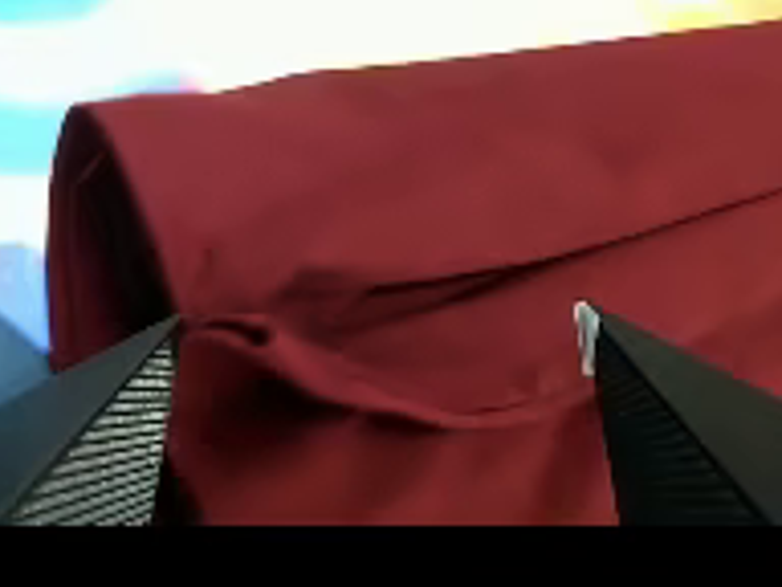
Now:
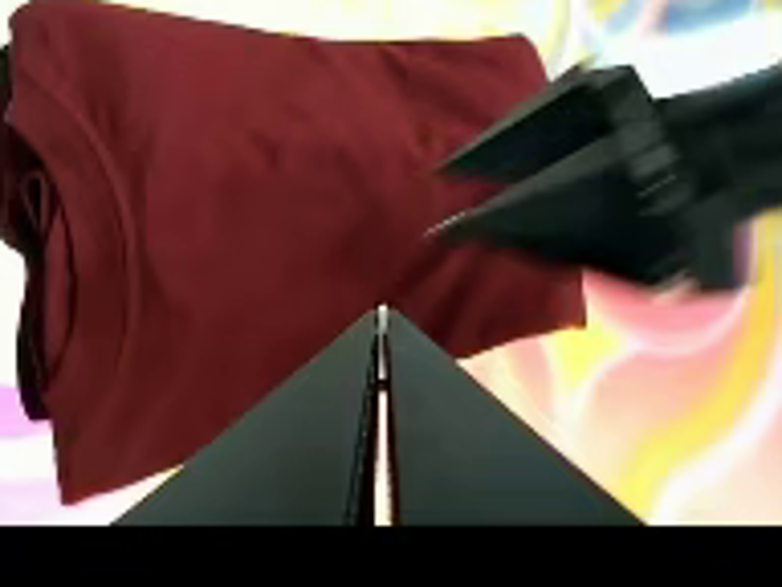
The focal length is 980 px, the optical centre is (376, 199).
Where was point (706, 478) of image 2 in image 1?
out of view
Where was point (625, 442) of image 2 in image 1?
out of view
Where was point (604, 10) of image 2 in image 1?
out of view
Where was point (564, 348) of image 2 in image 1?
out of view
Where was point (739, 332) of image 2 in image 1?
out of view
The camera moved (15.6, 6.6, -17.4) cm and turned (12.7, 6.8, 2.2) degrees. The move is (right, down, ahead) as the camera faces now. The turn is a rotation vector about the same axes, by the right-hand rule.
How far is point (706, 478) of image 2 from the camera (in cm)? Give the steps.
Match in image 1: out of view, so can't triangulate
Depth ≈ 61.3 cm
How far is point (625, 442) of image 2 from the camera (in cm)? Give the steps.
Match in image 1: out of view, so can't triangulate
Depth ≈ 59.0 cm
